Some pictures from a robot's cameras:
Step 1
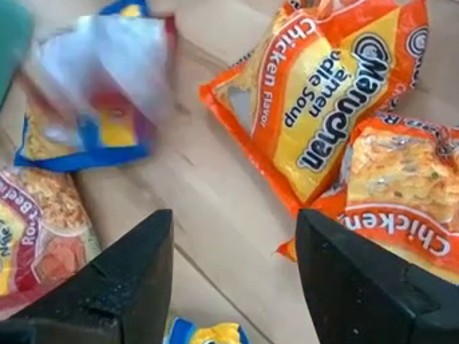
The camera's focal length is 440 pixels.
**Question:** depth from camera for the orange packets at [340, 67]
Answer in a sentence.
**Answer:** Along the camera's viewing axis, the orange packets at [340, 67] are 23.3 cm out.

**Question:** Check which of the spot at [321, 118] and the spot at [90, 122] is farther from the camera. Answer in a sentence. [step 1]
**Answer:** Checking the spot at [321, 118] against the spot at [90, 122], the farther from the camera turns out to be the spot at [90, 122].

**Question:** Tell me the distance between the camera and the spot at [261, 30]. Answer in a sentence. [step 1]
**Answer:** The camera is separated from the spot at [261, 30] by 31.5 cm.

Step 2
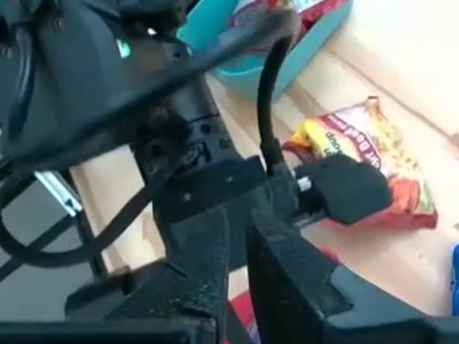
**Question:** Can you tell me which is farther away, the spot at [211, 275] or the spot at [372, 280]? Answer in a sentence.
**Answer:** Between the spot at [211, 275] and the spot at [372, 280], the one lying at greater depth is the spot at [372, 280].

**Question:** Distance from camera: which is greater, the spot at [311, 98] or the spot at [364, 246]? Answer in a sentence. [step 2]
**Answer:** When the spot at [311, 98] and the spot at [364, 246] are compared by camera distance, the farther is the spot at [311, 98].

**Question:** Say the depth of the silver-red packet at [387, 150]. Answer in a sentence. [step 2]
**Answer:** The distance between the camera and the silver-red packet at [387, 150] comes out to 40.9 cm.

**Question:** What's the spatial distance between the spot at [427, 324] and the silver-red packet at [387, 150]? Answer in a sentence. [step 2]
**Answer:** Measured in 3D, the distance from the spot at [427, 324] to the silver-red packet at [387, 150] is 39.4 cm.

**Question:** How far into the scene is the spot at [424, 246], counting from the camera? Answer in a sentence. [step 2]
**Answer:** As far as I can tell, the spot at [424, 246] is 39.1 cm from the camera.

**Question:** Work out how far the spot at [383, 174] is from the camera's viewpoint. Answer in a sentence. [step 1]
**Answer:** Measured from the camera, the spot at [383, 174] is 19.9 cm away.

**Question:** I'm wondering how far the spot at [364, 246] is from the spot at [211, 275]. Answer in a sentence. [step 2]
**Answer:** Measured point to point, the spot at [211, 275] and the spot at [364, 246] are 36.6 cm apart.

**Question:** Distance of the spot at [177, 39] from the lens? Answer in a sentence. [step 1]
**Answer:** Looking through the camera, the spot at [177, 39] is about 35.0 cm away.

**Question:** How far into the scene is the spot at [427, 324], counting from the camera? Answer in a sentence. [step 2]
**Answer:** Looking through the camera, the spot at [427, 324] is about 3.8 cm away.

